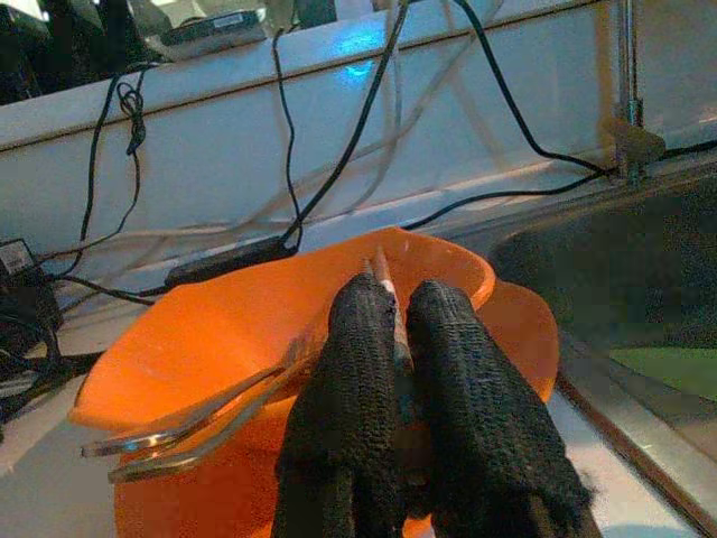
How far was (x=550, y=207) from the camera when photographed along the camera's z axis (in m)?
0.488

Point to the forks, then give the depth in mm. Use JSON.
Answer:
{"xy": [191, 417], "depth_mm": 138}

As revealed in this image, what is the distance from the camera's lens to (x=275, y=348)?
11.31 inches

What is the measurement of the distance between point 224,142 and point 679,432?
465 mm

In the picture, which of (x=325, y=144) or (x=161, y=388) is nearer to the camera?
(x=161, y=388)

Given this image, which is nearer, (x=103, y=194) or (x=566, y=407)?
(x=566, y=407)

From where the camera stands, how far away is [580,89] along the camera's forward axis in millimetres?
509

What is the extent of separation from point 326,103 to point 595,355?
37.5 cm

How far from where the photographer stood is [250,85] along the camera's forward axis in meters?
0.474

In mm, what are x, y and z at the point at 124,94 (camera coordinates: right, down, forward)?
(-237, -178, 451)

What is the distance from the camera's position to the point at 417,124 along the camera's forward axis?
506mm

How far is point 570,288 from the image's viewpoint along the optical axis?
1.572 ft

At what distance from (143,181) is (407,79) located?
310 mm

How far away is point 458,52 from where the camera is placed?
1.584 feet

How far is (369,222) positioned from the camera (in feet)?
1.758

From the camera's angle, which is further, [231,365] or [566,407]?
[231,365]

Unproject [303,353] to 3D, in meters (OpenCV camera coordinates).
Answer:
(-0.036, 0.050, 0.279)

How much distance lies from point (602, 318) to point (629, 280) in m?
0.050
